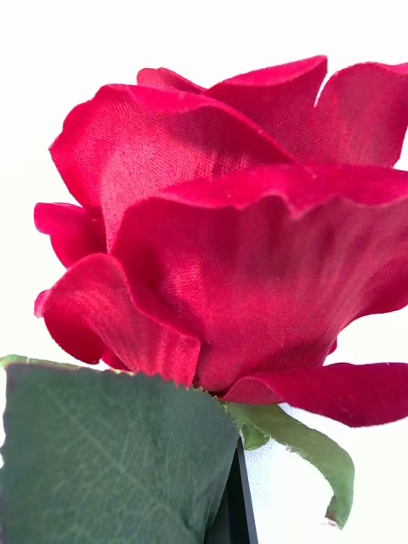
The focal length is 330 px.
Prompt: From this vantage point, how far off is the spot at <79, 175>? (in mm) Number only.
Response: 83

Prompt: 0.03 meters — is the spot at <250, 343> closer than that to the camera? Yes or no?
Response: No.

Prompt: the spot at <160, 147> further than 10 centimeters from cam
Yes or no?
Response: No.

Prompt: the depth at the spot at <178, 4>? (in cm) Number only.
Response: 13.3

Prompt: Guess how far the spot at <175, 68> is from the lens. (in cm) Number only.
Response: 13.0

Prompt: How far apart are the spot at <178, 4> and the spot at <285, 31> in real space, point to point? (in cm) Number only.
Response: 4.5

